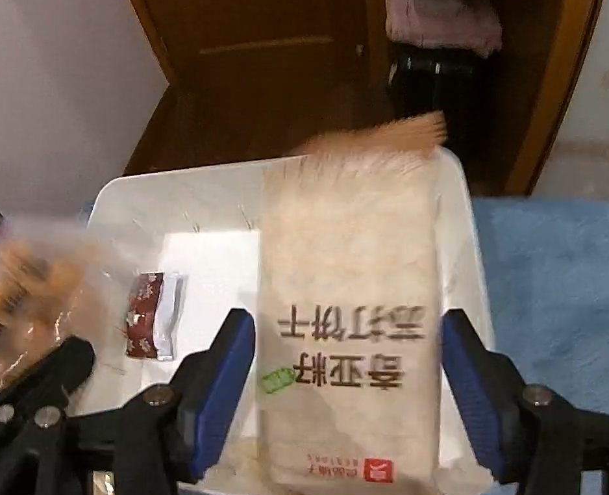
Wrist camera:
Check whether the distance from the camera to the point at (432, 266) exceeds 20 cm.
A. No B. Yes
A
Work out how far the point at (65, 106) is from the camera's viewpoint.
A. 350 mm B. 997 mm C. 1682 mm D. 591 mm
B
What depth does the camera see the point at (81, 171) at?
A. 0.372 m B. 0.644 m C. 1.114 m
C
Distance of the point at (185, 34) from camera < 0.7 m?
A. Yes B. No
B
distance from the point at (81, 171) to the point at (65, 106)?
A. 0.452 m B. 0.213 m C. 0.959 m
B
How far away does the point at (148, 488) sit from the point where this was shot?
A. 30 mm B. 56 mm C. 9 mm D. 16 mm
B
